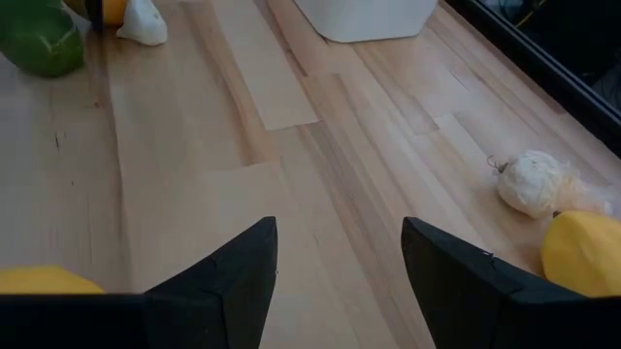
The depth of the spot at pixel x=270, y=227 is 9.5 centimeters.
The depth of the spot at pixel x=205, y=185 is 18.8 centimeters.
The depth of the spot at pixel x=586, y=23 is 160.9 centimeters.
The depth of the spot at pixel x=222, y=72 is 24.9 centimeters.
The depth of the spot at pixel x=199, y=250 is 16.5 centimeters.
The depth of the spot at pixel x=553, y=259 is 17.9 centimeters.
